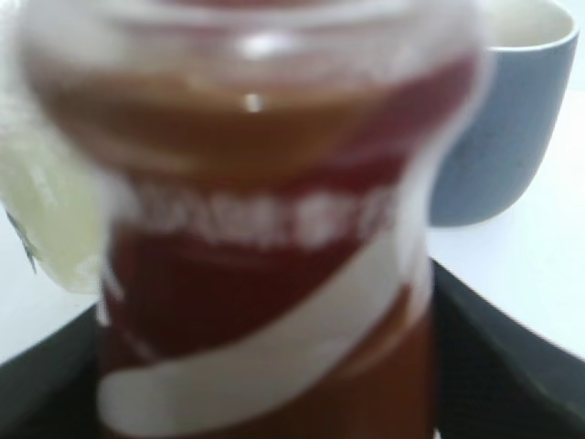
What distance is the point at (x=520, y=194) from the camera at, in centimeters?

About 19.3 centimeters.

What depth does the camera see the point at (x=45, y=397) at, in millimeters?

About 63 millimeters.

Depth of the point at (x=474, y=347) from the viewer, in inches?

About 3.1 inches.

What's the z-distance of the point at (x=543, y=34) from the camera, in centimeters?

About 18.0 centimeters.

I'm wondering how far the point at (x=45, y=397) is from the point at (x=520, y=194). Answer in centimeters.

About 18.8 centimeters.

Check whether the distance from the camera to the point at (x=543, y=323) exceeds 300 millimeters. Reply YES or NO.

NO.

